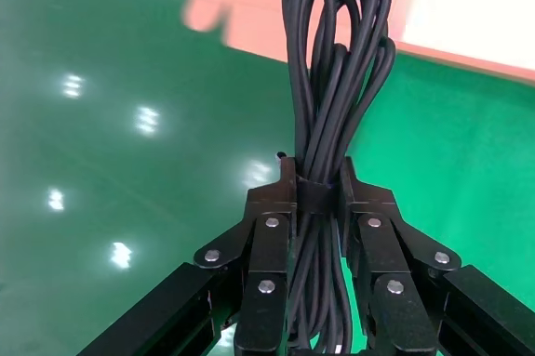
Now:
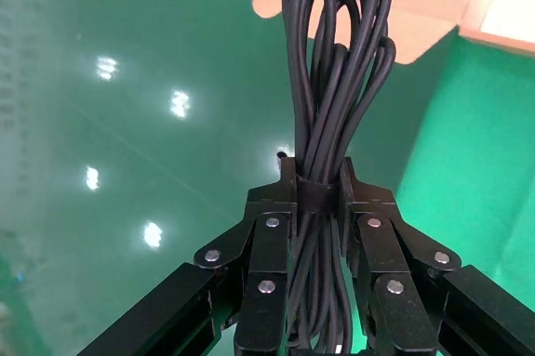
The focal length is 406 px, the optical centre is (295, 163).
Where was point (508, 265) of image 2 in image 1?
hidden
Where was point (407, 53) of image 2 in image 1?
hidden
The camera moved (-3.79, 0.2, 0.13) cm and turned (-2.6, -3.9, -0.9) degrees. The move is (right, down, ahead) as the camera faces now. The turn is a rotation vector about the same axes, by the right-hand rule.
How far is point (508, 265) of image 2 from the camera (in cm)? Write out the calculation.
In image 1: hidden, so can't triangulate
Estimated depth ≈ 35.9 cm
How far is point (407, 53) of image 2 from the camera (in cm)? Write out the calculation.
In image 1: hidden, so can't triangulate
Estimated depth ≈ 38.5 cm
